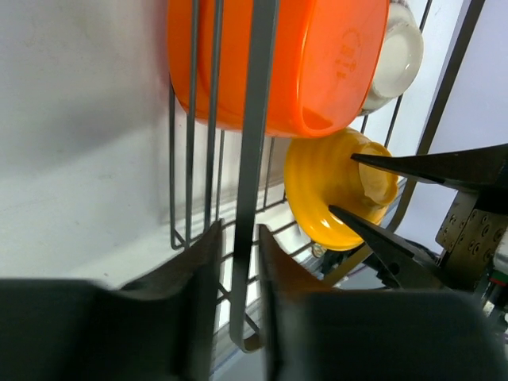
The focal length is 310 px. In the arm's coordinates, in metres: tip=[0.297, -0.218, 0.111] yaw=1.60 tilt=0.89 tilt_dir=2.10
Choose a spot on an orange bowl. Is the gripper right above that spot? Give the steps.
Orange bowl: pixel (329, 40)
Spot straight below the gripper: (137, 169)
Error right in the picture ≈ 0.051 m
Error up in the picture ≈ 0.081 m
Picture right, in the arm's axes = (cos(yaw), sin(yaw)) = (cos(1.60), sin(1.60)) = (-0.029, 1.000)
Picture up, in the arm's axes = (-sin(yaw), cos(yaw)) = (-1.000, -0.029)
Move = error right × picture right + error up × picture up = 0.051 × (-0.029, 1.000) + 0.081 × (-1.000, -0.029) = (-0.082, 0.049) m
Goal = tip + move = (0.297, -0.218) + (-0.082, 0.049) = (0.215, -0.169) m
Length of the move = √((-0.082)² + 0.049²) = 0.096 m
Lined up (within 0.02 m)? 0.096 ≥ 0.02, so no
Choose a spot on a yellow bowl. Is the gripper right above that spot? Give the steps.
Yellow bowl: pixel (323, 178)
Spot straight below the gripper: (137, 169)
Error right in the picture ≈ 0.109 m
Error up in the picture ≈ -0.017 m
Picture right, in the arm's axes = (cos(yaw), sin(yaw)) = (cos(1.60), sin(1.60)) = (-0.029, 1.000)
Picture up, in the arm's axes = (-sin(yaw), cos(yaw)) = (-1.000, -0.029)
Move = error right × picture right + error up × picture up = 0.109 × (-0.029, 1.000) + (-0.017) × (-1.000, -0.029) = (0.014, 0.109) m
Goal = tip + move = (0.297, -0.218) + (0.014, 0.109) = (0.311, -0.109) m
Length of the move = √(0.014² + 0.109²) = 0.110 m
Lined up (within 0.02 m)? 0.110 ≥ 0.02, so no
